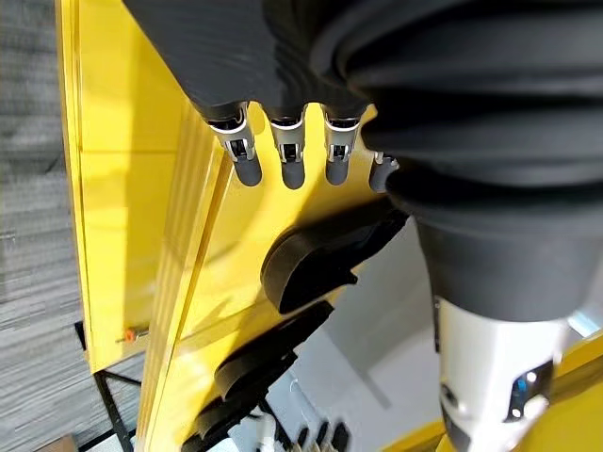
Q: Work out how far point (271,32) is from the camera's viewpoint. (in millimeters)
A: It's 65 millimeters away.
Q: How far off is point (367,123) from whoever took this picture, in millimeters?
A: It's about 66 millimeters away.
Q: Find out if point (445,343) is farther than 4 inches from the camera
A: no
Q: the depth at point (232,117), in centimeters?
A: Its depth is about 11.7 centimeters.
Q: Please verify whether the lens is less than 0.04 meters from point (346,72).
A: no
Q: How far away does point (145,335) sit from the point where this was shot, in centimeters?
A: About 97.3 centimeters.
